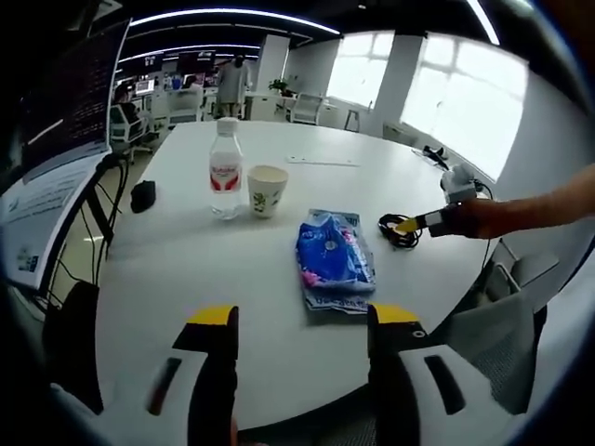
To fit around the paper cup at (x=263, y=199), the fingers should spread 5.7 cm.
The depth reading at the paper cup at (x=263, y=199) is 33.2 cm.
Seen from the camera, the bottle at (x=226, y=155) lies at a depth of 26.3 cm.
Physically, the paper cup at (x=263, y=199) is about 9.8 cm in length.
